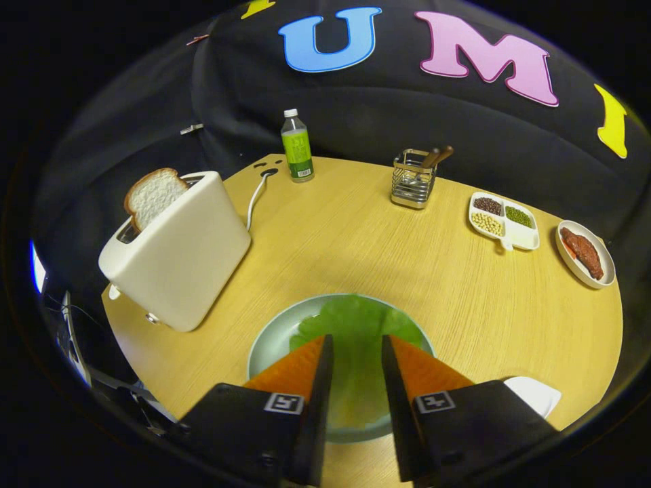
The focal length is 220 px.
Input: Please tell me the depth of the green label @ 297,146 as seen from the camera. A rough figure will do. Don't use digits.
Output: four hundred seventy millimetres
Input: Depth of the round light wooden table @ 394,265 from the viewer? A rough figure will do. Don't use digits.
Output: three hundred ten millimetres
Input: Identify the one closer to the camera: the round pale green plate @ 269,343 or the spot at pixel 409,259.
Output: the round pale green plate @ 269,343
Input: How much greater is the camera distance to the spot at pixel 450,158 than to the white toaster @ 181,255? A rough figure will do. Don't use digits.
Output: two hundred thirty-six millimetres
